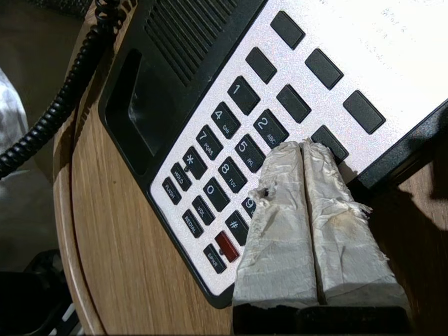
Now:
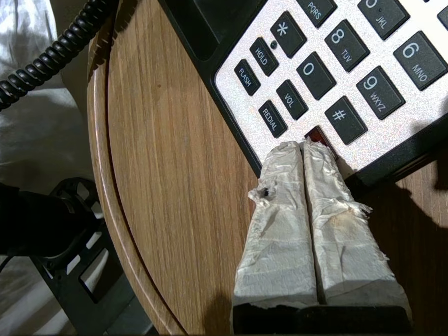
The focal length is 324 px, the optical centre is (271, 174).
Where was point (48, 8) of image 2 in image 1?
[20, 106]
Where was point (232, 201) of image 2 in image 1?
[180, 280]
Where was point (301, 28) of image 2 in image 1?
[204, 159]
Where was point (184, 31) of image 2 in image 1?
[125, 151]
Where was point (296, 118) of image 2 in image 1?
[207, 224]
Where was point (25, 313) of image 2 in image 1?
out of view
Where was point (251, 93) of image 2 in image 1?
[175, 203]
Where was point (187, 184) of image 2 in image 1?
[142, 266]
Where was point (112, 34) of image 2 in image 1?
[73, 137]
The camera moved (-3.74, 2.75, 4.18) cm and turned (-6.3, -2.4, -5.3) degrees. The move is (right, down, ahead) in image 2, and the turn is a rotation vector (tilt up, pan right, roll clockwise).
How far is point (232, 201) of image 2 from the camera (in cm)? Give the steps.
In image 1: (180, 280)
Lens distortion: small
Corrected for the turn = (180, 280) rotated by (6.3, 2.4, 5.3) degrees = (189, 233)
Shift in x = 189 - 232 = -43 px
Pixels from centre = 189 - 271 = -82 px
Depth = (focal length · move right - pixels from centre · move ahead) / shift = (324 · (-3.74) - (-82) · 4.18) / (-43) = (-1211.76 - (-342.76)) / (-43) = -869 / (-43) = 20.2 cm
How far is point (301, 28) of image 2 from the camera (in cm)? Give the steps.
In image 1: (204, 159)
Lens distortion: small
Corrected for the turn = (204, 159) rotated by (6.3, 2.4, 5.3) degrees = (221, 118)
Shift in y = 118 - 28 = 90 px
Pixels from centre = 118 - 174 = -56 px
Depth = (focal length · move down - pixels from centre · move ahead) / shift = (324 · 2.75 - (-56) · 4.18) / 90 = (891 - (-234.08)) / 90 = 1125.08 / 90 = 12.5 cm
